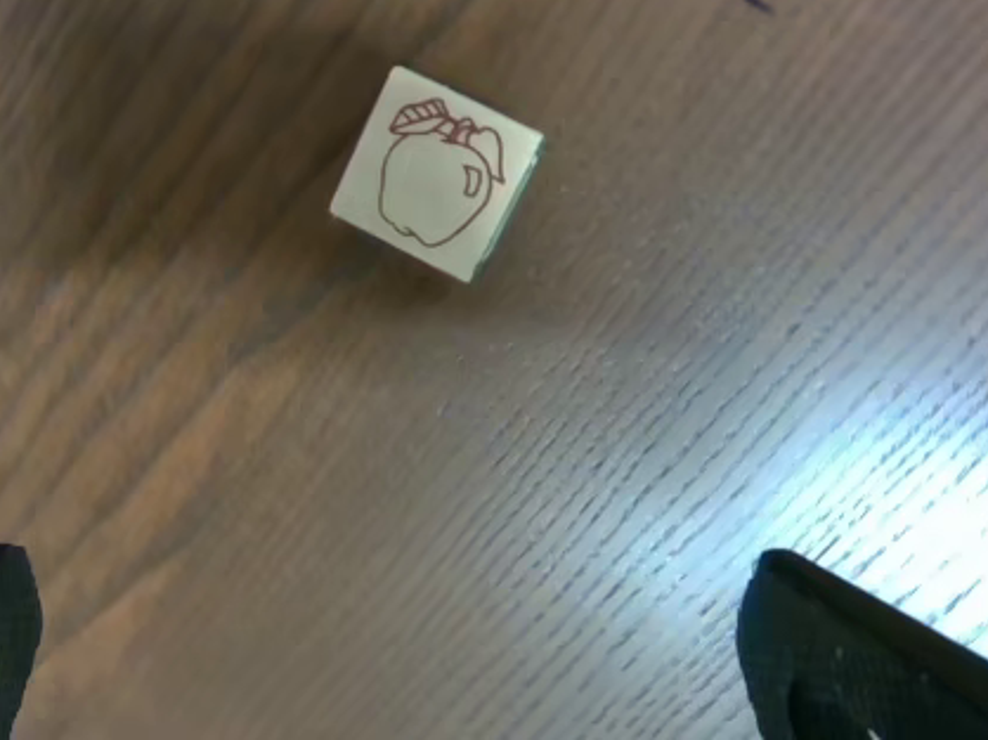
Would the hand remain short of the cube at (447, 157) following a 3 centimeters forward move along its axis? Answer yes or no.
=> Yes
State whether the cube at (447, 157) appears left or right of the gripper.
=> Right
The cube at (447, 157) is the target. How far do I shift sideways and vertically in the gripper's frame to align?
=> 1.3 centimeters to the right / 3.7 centimeters up
